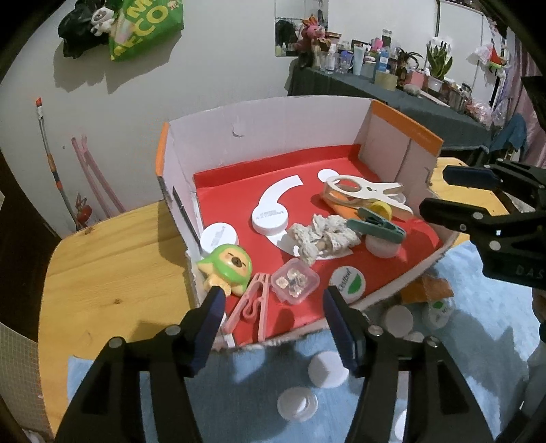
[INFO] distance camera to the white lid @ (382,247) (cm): 19
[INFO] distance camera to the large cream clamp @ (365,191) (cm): 22
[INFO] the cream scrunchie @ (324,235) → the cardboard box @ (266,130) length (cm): 15
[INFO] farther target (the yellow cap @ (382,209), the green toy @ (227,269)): yellow cap
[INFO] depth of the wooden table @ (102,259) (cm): 21
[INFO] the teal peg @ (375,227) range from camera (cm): 19
